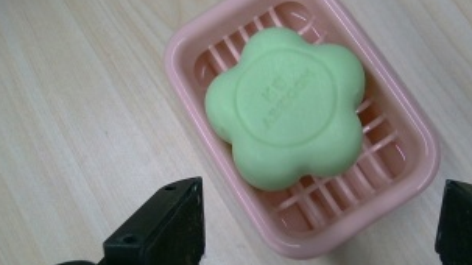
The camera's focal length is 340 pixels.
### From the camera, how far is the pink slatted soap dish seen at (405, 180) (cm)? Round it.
14cm

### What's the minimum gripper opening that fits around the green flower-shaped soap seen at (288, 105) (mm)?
61mm

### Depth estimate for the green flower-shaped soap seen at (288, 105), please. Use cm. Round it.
13cm

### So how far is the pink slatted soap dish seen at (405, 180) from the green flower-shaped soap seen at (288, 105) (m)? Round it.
0.06m

